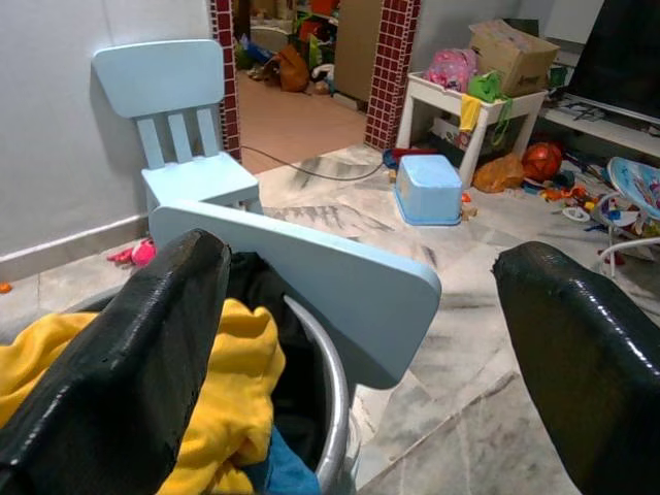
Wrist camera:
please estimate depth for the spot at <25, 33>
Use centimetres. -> Approx. 102.6cm
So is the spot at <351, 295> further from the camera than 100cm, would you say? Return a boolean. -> False
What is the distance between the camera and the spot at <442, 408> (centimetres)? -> Approx. 102.0cm
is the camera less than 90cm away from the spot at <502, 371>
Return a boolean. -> False
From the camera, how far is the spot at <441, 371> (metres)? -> Approx. 1.107m
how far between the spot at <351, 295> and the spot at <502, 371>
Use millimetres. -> Approx. 822mm
